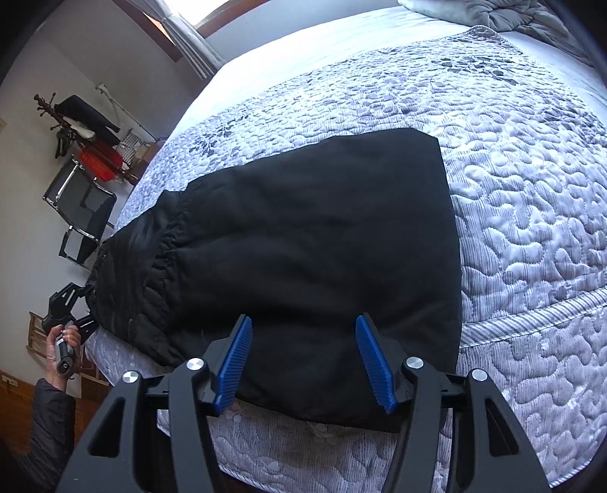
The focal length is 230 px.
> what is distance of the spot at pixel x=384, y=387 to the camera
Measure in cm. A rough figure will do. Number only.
7
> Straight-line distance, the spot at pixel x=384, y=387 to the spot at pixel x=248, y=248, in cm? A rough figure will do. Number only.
12
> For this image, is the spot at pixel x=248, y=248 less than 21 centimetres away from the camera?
Yes.
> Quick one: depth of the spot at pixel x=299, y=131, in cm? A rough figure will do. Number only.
31
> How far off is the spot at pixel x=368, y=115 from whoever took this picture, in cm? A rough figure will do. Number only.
26
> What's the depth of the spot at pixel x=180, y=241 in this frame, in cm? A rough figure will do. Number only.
19
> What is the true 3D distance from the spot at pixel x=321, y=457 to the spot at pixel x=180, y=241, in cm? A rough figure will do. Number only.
22
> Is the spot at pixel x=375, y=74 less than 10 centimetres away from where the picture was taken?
No.
